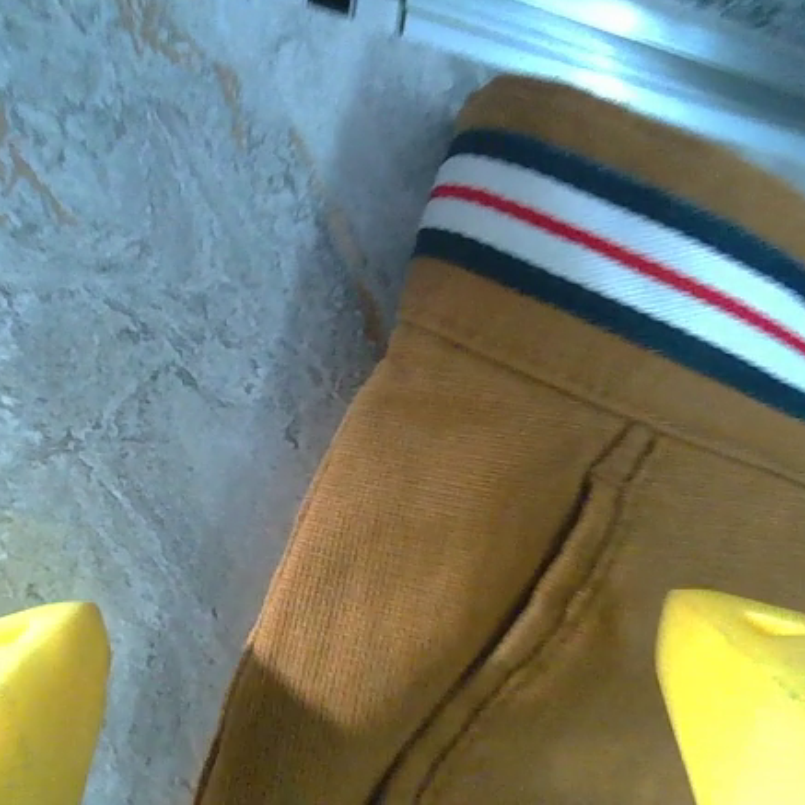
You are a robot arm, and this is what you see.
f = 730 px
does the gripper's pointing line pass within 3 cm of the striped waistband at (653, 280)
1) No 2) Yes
1)

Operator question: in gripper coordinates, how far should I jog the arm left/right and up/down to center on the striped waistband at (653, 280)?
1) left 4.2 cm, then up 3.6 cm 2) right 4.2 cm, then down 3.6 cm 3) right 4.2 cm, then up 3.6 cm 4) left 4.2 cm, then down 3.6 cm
3)

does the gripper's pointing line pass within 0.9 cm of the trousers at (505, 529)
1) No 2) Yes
1)

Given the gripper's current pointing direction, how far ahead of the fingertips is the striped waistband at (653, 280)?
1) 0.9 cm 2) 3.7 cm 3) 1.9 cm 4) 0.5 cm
2)

